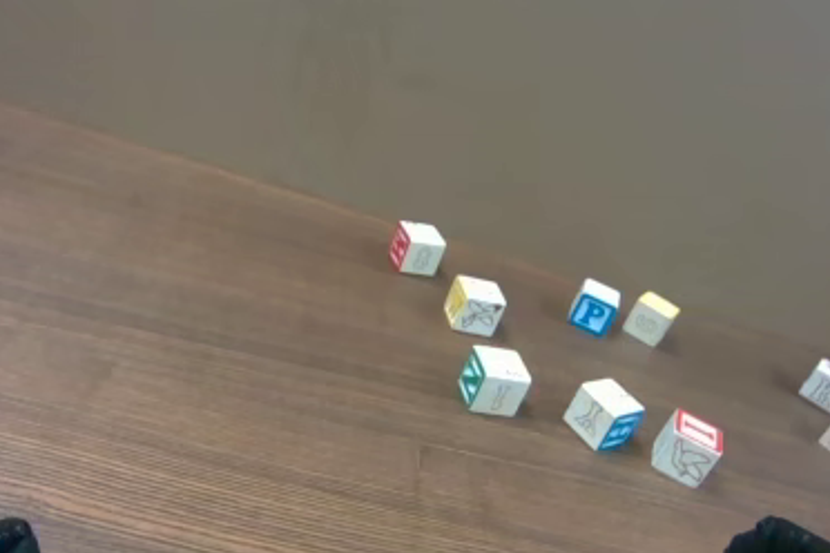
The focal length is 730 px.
**Question:** From the camera's view, compared with the blue-marked cube seen at x=603, y=413, is the pale block seen at x=474, y=306 right or left?
A) right B) left
**Answer:** B

**Question:** At a 0.03 meters opening, is the blue-marked cube seen at x=603, y=413 narrow enough for the gripper fingers?
A) No B) Yes
**Answer:** A

**Question:** I need to know whether the wooden cube seen at x=494, y=380 is too wide for fingers that open to 0.016 meters. Is it?
A) No B) Yes
**Answer:** B

**Question:** To land on the pale block seen at x=474, y=306, should the blue-marked cube seen at x=603, y=413 move up or down on screen?
A) up B) down
**Answer:** A

**Question:** Hey, how would you shift the blue-marked cube seen at x=603, y=413 so it ends up where the wooden cube seen at x=494, y=380 is? Use the camera's left/right, up/down and forward/back.
A) 0.067 meters to the left; 0.021 meters up; 0.011 meters back B) 0.067 meters to the left; 0.021 meters down; 0.011 meters back C) 0.067 meters to the right; 0.021 meters down; 0.011 meters back D) 0.067 meters to the right; 0.021 meters up; 0.011 meters back
**Answer:** A

